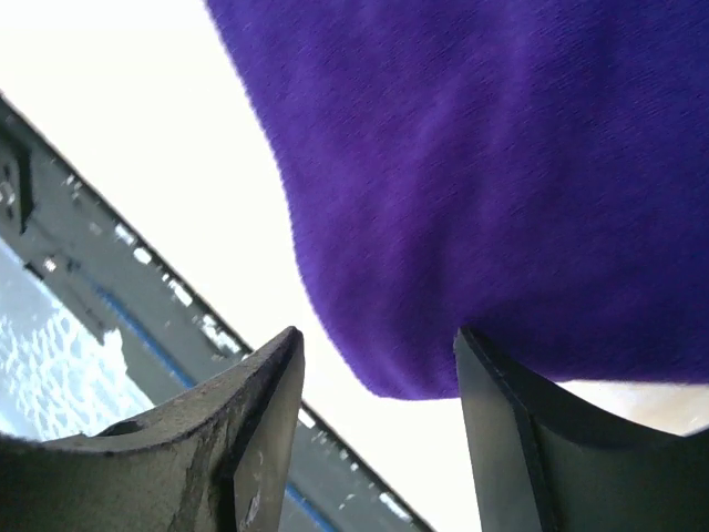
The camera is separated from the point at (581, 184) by 11.3 cm.
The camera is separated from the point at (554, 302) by 12.7 cm.
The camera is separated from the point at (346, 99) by 14.7 cm.
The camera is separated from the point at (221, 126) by 19.8 cm.
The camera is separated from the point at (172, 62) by 20.0 cm.
